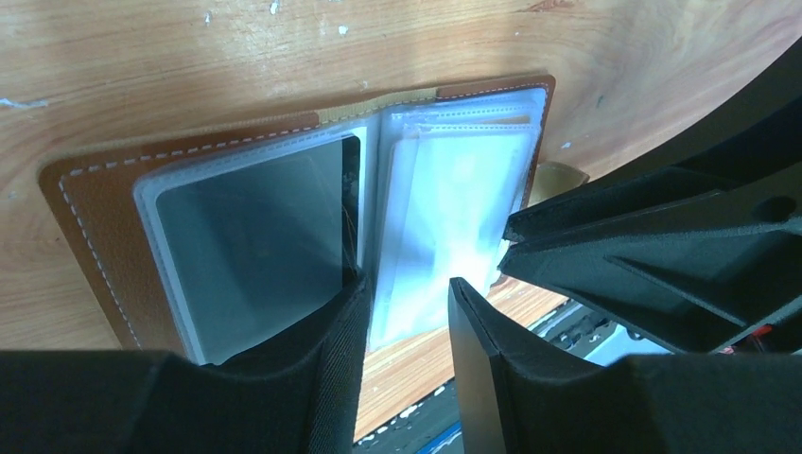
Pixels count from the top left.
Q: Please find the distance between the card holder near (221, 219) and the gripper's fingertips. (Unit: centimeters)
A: approx. 6.7 cm
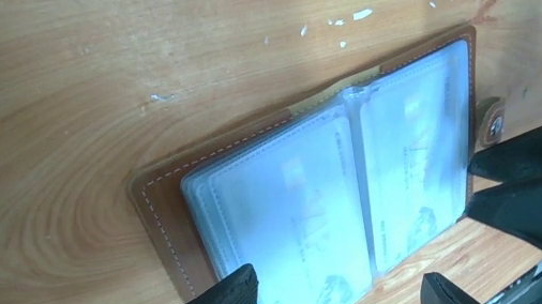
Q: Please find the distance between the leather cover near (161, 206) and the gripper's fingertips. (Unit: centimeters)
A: approx. 6.2 cm
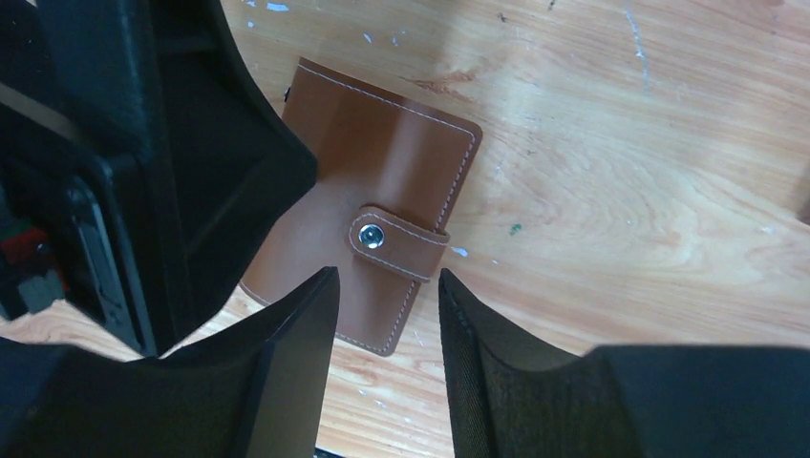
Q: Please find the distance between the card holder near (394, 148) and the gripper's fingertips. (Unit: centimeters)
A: approx. 4.9 cm
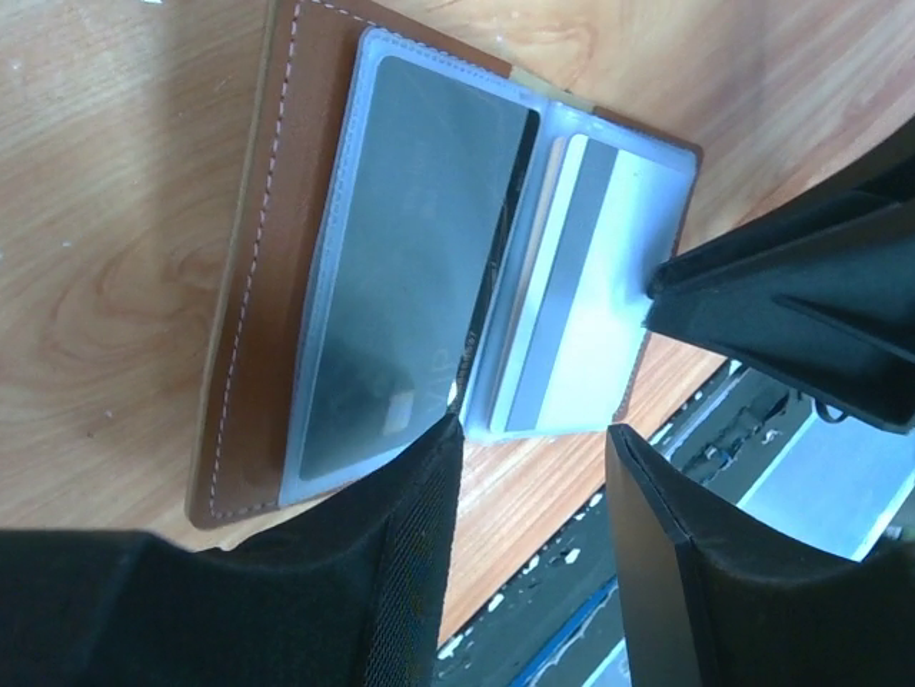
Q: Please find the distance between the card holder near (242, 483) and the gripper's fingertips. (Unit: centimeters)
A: approx. 6.8 cm
